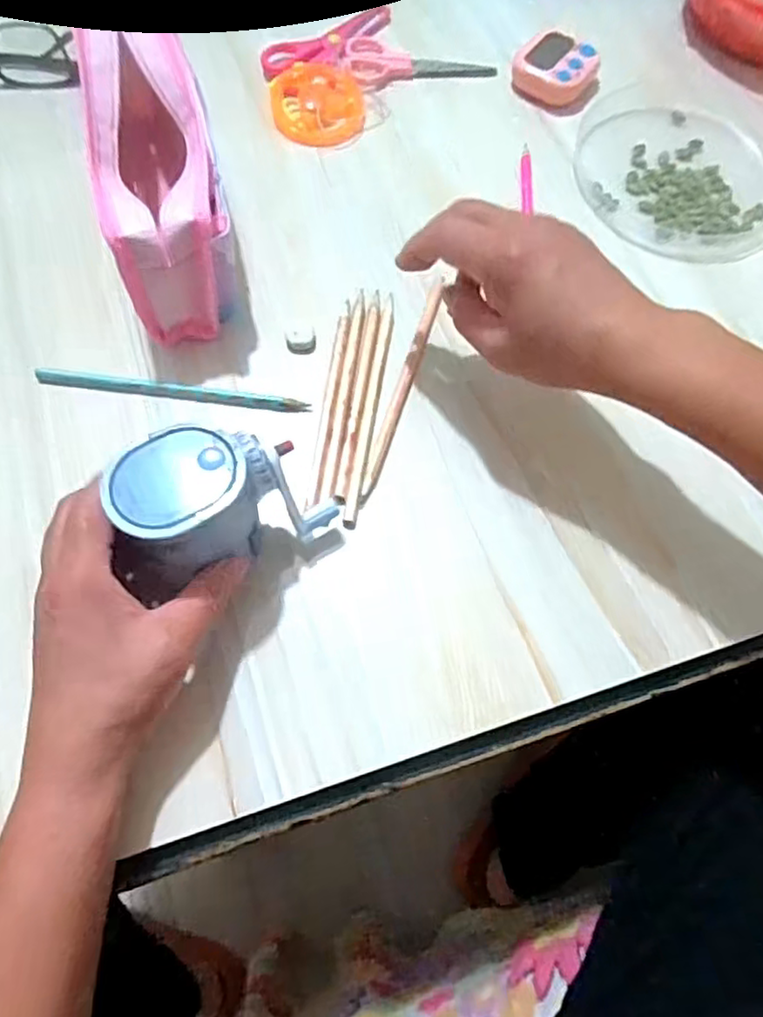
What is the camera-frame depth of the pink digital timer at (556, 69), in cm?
49.8
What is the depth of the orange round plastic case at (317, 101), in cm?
47.8
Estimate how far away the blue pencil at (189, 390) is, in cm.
38.0
